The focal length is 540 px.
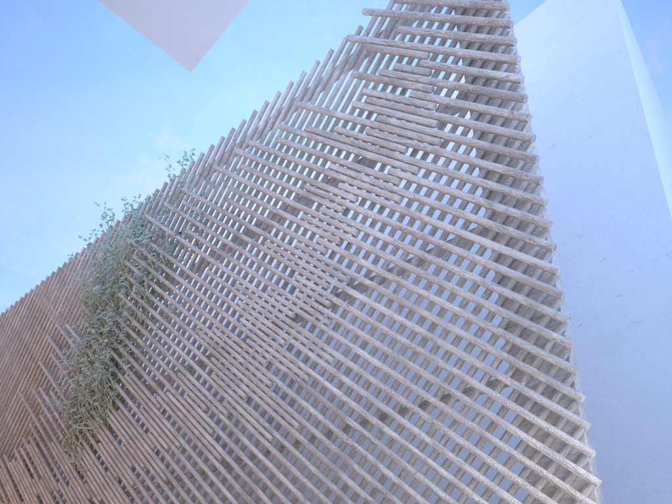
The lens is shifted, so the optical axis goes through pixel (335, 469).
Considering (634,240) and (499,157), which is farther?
(634,240)

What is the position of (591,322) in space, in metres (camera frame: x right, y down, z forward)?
(1.46, -0.84, 3.09)

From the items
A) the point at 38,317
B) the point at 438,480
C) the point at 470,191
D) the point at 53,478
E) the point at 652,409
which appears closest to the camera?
the point at 438,480

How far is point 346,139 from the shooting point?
3076 mm

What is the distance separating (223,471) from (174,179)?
2.61 metres

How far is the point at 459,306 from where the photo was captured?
2.52 metres

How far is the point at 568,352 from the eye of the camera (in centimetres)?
219

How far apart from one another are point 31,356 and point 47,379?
1.80 ft

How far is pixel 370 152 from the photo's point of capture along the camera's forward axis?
295cm

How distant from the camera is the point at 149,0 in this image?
2.88 meters

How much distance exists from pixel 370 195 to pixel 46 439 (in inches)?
135

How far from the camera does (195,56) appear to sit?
3184mm

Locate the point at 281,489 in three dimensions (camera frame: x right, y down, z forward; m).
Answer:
(-0.47, 0.18, 4.71)

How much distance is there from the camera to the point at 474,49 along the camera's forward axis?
2727 mm

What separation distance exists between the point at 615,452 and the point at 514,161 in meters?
1.55

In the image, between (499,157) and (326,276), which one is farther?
(326,276)

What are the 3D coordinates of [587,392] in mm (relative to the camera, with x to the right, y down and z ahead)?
(1419, -435, 3053)

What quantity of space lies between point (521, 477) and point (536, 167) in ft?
4.61

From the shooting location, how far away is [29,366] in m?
5.29

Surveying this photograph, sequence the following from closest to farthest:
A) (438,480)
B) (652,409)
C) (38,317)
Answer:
(438,480), (652,409), (38,317)

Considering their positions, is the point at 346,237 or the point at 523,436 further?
the point at 346,237

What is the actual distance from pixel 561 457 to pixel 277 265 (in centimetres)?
215

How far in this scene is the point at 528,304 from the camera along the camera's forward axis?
226 cm
